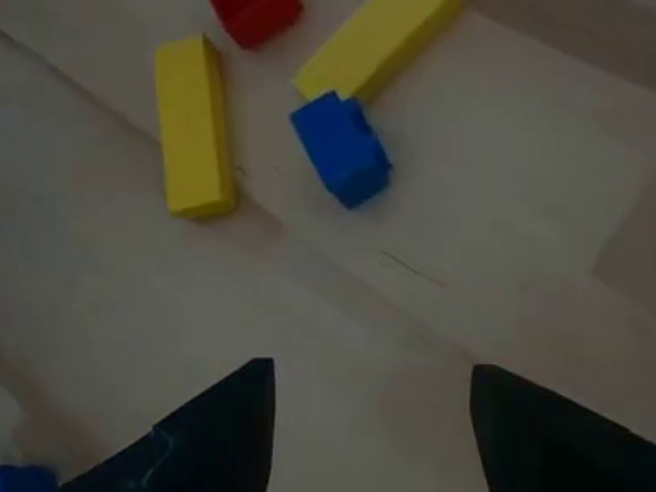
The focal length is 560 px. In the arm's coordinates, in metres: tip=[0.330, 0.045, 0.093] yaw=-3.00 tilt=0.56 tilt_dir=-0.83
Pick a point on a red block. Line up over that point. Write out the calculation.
Red block: pixel (249, 2)
Where the gripper would land: (449, 359)
Offset right in the picture ~ -0.073 m
Offset up in the picture ~ 0.140 m
Picture right, in the arm's axes = (cos(yaw), sin(yaw)) = (cos(-3.00), sin(-3.00)) = (-0.990, -0.141)
Picture up, in the arm's axes = (-sin(yaw), cos(yaw)) = (0.141, -0.990)
Move = offset right * picture right + offset up * picture up = -0.073 * (-0.990, -0.141) + 0.140 * (0.141, -0.990) = (0.092, -0.128) m
New position = tip + move = (0.330, 0.045) + (0.092, -0.128) = (0.422, -0.083) m
Distance to move = sqrt(0.092**2 + (-0.128)**2) = 0.158 m
Already lined up (within 0.02 m)? 0.158 >= 0.02, so no
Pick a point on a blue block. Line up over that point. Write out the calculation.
Blue block: pixel (339, 144)
Where the gripper would land: (449, 359)
Offset right in the picture ~ -0.032 m
Offset up in the picture ~ 0.074 m
Picture right, in the arm's axes = (cos(yaw), sin(yaw)) = (cos(-3.00), sin(-3.00)) = (-0.990, -0.141)
Picture up, in the arm's axes = (-sin(yaw), cos(yaw)) = (0.141, -0.990)
Move = offset right * picture right + offset up * picture up = -0.032 * (-0.990, -0.141) + 0.074 * (0.141, -0.990) = (0.042, -0.069) m
New position = tip + move = (0.330, 0.045) + (0.042, -0.069) = (0.372, -0.024) m
Distance to move = sqrt(0.042**2 + (-0.069)**2) = 0.081 m
Already lined up (within 0.02 m)? 0.081 >= 0.02, so no
